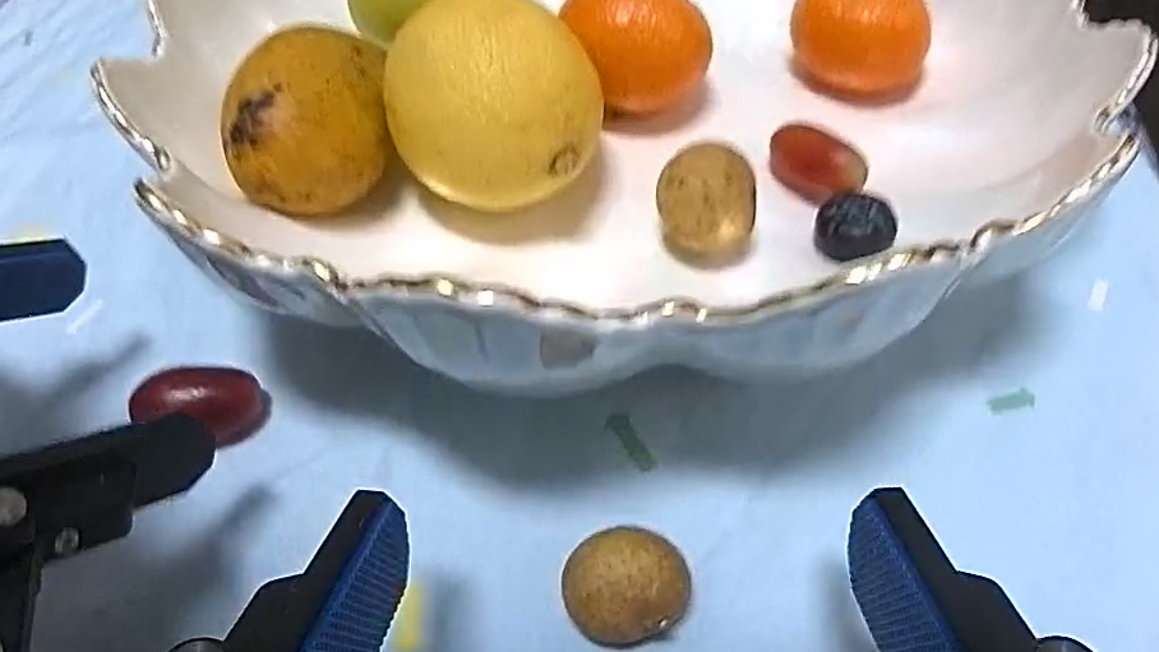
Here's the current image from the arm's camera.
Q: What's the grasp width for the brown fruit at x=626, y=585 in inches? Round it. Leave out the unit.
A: 1
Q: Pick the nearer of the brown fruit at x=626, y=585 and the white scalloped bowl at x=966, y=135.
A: brown fruit
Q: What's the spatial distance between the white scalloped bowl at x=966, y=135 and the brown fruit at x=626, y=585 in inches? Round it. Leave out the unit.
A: 6
